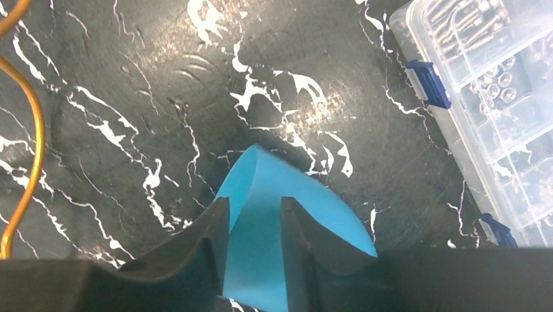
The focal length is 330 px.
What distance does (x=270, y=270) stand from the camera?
16.0 centimetres

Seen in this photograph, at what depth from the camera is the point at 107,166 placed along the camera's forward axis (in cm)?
20.9

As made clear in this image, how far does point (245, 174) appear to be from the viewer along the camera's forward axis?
0.20 metres

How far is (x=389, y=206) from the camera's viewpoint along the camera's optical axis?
0.24 metres

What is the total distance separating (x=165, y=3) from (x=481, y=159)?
0.20 meters

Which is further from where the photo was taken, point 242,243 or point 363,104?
point 363,104

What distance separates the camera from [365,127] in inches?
8.76

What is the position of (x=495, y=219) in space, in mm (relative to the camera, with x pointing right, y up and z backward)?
(140, -41, -218)

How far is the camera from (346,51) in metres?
0.21

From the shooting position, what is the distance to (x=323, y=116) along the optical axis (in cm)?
21.7

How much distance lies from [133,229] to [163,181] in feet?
0.14

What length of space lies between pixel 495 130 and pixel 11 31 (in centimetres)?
27.7

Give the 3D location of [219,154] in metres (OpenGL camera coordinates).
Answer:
(-0.038, 0.001, -0.216)

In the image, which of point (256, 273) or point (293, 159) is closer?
point (256, 273)

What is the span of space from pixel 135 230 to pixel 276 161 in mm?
114

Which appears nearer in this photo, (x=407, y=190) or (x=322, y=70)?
(x=322, y=70)

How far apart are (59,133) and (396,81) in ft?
0.70

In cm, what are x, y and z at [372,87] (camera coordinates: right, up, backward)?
(6.0, 4.4, -21.5)

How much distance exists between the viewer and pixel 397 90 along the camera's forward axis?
0.718 ft

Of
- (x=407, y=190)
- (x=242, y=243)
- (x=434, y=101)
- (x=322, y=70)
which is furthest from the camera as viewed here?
(x=407, y=190)

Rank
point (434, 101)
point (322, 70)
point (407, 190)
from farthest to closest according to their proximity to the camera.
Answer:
point (407, 190)
point (322, 70)
point (434, 101)

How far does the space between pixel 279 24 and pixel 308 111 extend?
0.06m

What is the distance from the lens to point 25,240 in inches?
8.53
